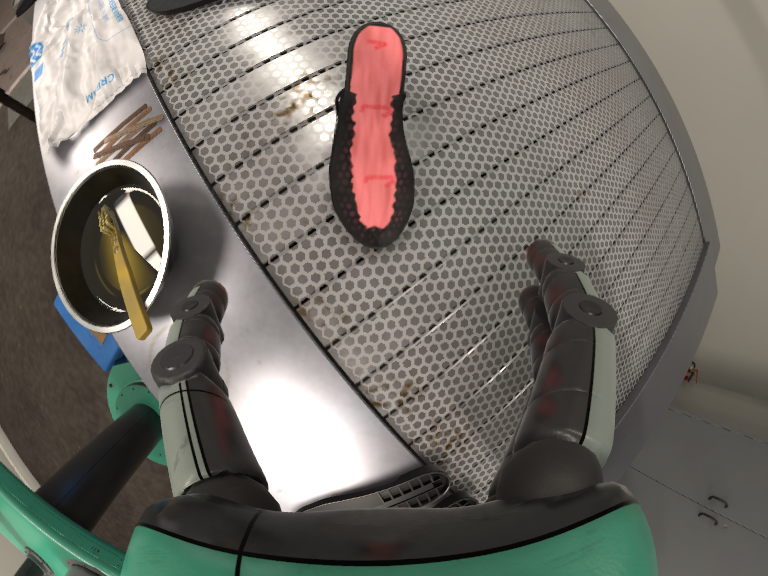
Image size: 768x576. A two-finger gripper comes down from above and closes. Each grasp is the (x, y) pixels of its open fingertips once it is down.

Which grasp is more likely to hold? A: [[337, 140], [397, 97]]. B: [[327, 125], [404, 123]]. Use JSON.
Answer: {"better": "B", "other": "too_narrow"}

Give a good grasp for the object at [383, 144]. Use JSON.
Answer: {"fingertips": [[325, 129], [407, 113]]}

